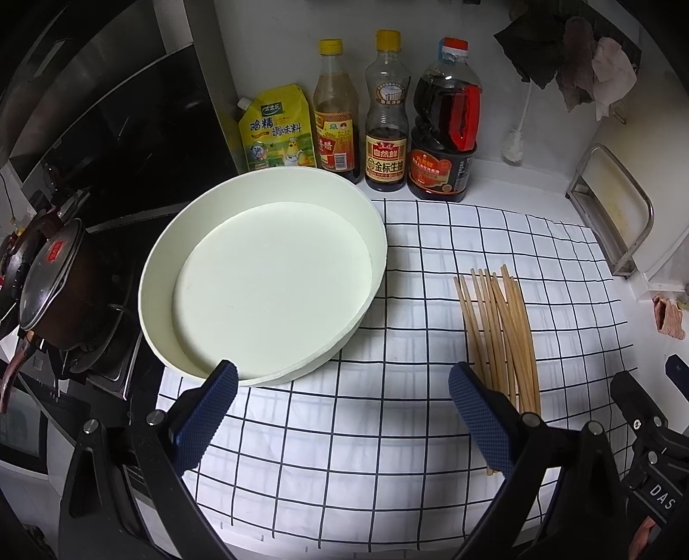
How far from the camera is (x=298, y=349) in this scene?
256 mm

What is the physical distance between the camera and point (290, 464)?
0.21m

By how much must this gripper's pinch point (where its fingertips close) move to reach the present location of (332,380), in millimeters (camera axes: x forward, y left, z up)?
(131, 11, -59)

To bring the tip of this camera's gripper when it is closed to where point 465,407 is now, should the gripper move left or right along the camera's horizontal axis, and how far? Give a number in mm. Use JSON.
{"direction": "right", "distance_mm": 49}

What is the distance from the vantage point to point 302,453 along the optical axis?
221mm

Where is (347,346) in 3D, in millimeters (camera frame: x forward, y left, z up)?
(279, -4, -61)

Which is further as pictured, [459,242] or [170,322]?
[459,242]

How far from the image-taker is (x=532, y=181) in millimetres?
403

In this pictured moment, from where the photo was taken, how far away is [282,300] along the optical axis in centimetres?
28.8

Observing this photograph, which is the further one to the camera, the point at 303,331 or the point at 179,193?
the point at 179,193

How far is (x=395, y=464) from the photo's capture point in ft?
0.69

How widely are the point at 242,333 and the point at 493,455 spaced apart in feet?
0.85

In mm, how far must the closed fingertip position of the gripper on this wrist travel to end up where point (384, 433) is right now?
150

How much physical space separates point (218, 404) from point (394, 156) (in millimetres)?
374

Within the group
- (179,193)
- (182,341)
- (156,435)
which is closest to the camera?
(156,435)

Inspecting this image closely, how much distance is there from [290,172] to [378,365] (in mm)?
271

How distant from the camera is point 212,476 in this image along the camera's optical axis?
0.20 meters

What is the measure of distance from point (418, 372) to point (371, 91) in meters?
0.35

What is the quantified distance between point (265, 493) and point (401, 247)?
0.33 m

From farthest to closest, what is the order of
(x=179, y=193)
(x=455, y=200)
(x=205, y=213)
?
(x=179, y=193) → (x=455, y=200) → (x=205, y=213)

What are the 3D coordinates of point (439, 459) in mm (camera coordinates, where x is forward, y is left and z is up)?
(208, -93, -167)

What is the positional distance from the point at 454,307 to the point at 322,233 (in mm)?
189

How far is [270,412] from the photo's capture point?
24.4 centimetres

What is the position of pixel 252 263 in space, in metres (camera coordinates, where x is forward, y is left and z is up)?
(0.318, 0.114, 0.033)

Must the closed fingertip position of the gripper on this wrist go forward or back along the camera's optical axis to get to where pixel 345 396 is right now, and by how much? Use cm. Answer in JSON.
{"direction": "forward", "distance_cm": 12.1}

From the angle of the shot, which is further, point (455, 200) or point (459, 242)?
point (455, 200)

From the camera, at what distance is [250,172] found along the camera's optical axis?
33.1 cm
